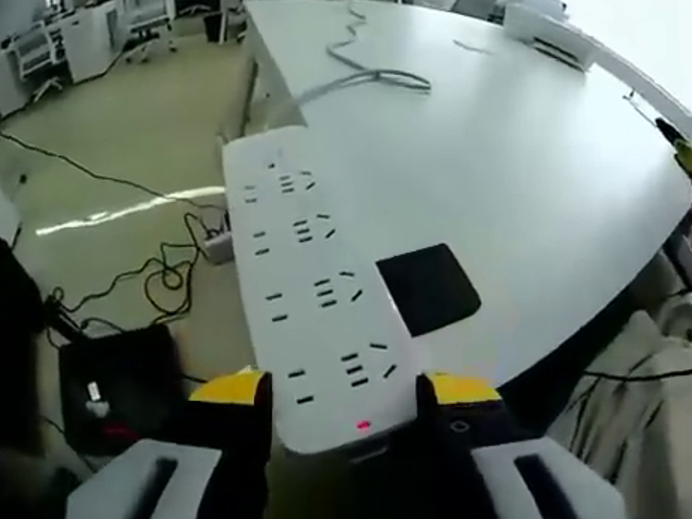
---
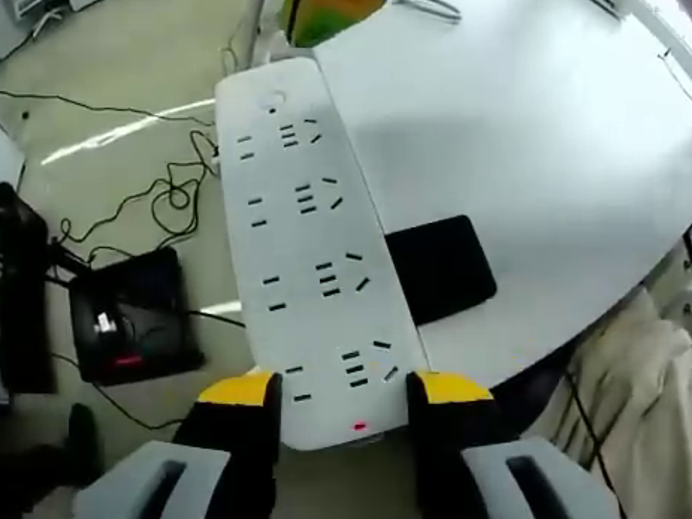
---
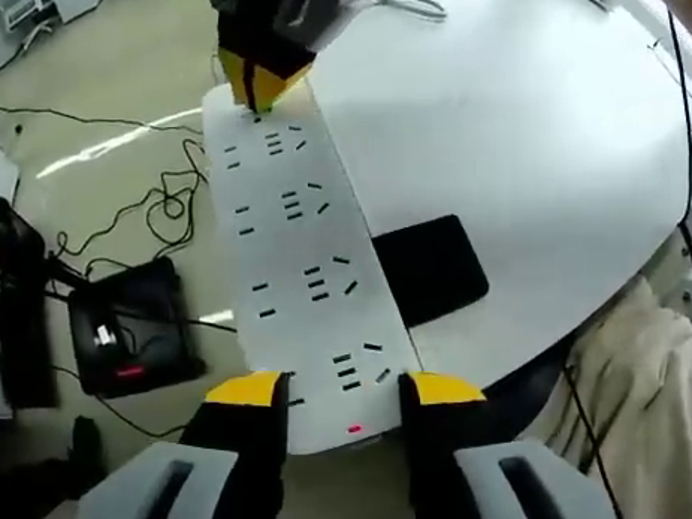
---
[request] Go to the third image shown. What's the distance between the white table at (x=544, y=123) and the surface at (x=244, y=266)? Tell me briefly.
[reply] The distance is about 0.269 m.
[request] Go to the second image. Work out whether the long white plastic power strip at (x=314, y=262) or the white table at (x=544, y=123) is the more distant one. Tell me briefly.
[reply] The white table is further.
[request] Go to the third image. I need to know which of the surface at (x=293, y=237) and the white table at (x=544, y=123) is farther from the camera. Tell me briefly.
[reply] It's the white table at (x=544, y=123).
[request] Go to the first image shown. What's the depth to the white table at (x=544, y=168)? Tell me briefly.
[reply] Around 0.284 m.
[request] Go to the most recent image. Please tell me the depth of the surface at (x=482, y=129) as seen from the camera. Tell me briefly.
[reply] Roughly 0.205 m.
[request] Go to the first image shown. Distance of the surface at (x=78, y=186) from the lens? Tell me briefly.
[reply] 1.167 m, roughly.
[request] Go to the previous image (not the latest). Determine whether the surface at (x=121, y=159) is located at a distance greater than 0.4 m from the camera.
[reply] yes
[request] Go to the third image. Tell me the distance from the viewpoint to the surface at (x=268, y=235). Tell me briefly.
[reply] Roughly 0.150 m.
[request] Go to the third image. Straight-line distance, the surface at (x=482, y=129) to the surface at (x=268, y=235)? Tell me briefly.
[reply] Around 0.173 m, point to point.
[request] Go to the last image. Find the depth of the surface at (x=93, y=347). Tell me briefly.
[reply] Roughly 0.699 m from the viewpoint.
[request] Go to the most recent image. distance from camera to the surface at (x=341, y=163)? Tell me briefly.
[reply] Looks like 0.167 m.
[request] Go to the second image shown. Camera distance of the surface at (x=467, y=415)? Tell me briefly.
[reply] About 0.075 m.
